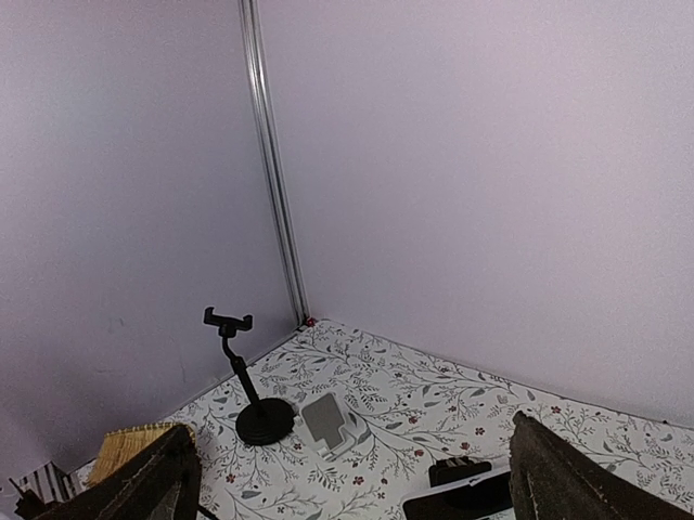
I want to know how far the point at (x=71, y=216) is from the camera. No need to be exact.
53 cm
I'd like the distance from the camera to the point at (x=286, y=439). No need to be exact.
58 cm
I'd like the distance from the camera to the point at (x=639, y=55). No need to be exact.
33 cm
